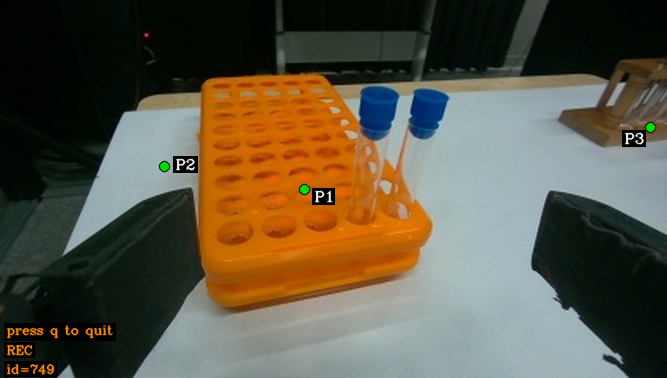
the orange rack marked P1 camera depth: 20.8 centimeters.
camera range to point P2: 29.9 centimeters.
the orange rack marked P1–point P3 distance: 43.8 centimeters.
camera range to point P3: 39.6 centimeters.
